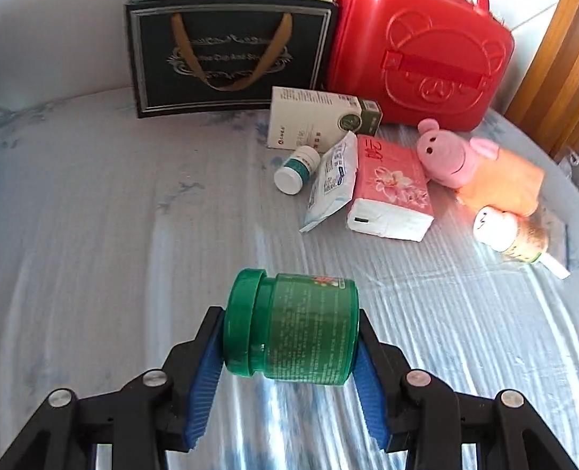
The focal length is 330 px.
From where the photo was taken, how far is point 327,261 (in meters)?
0.327

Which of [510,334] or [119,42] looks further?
[119,42]

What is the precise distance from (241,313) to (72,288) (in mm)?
254

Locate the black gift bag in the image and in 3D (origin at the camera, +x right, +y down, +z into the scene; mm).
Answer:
(228, 54), at (-79, -239, 380)

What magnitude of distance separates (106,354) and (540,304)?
0.497 metres

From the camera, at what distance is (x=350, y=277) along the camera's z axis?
32.1 centimetres

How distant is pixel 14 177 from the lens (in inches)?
13.01

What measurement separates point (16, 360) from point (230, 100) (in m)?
0.429

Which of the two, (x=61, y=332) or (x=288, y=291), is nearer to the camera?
(x=288, y=291)

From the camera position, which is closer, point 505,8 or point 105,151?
point 105,151

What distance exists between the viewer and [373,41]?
1.192 feet

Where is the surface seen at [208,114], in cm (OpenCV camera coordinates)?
(-11.9, -17.9, 45.2)

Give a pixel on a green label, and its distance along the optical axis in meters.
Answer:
(298, 170), 0.356 meters

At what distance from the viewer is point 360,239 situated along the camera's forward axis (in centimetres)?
35.1

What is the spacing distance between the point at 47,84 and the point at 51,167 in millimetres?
222

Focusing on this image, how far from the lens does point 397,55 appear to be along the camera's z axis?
14.83 inches

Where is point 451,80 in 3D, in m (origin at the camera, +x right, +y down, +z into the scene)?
(0.250, -0.237, 0.417)

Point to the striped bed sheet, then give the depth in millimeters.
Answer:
[82, 214], 314 millimeters

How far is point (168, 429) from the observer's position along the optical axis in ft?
0.202

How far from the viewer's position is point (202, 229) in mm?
327
